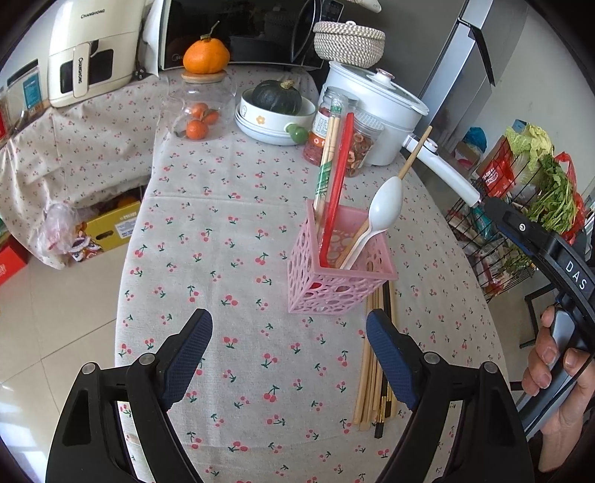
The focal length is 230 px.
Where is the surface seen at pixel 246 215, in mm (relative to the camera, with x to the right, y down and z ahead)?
(-59, -47, 300)

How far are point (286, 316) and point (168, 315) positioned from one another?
0.13m

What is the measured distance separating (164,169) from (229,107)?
19.2cm

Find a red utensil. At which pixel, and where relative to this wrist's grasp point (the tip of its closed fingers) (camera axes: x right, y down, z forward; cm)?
(337,189), offset (4.1, -8.8, 6.2)

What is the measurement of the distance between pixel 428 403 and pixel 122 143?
0.62 m

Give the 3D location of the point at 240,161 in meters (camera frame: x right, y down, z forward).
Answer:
(-0.085, -0.152, 0.360)

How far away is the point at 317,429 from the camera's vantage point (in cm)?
17.5

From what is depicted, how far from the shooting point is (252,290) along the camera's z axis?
0.25 m

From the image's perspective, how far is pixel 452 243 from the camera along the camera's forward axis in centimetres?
40.0

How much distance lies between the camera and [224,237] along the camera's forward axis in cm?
27.4

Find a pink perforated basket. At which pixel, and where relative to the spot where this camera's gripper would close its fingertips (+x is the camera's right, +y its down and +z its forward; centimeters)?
[337,276], offset (3.7, -1.4, 4.7)

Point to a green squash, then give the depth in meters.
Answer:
(277, 107), 0.359 meters

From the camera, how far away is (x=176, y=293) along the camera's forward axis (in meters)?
0.22

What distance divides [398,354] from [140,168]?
0.62 m

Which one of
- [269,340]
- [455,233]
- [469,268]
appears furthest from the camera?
[455,233]

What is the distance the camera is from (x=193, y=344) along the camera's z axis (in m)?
0.09

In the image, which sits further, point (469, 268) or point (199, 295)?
point (469, 268)

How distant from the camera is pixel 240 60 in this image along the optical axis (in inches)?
15.32

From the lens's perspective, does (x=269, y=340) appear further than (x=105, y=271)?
No

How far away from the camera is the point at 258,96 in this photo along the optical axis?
1.154ft

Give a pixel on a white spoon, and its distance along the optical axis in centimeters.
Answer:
[385,208], 17.8 centimeters

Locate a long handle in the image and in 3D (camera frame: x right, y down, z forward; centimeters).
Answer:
(447, 173), at (33.0, -16.2, 37.6)
